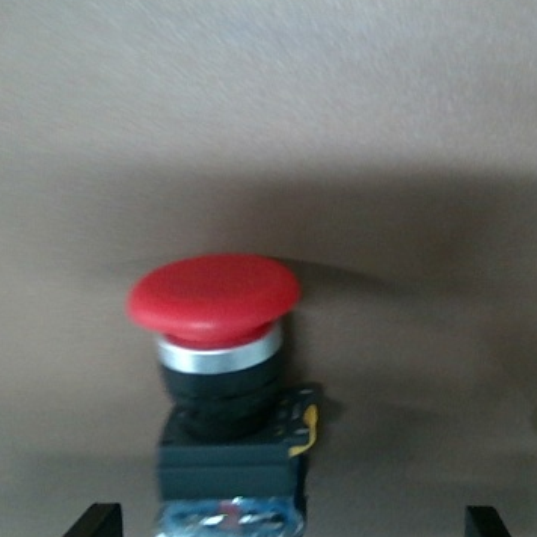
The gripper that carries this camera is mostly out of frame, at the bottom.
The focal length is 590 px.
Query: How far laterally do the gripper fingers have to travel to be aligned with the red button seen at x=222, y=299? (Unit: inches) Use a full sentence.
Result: The off-center distance of the red button seen at x=222, y=299 from the gripper centerline is 0.6 inches left.
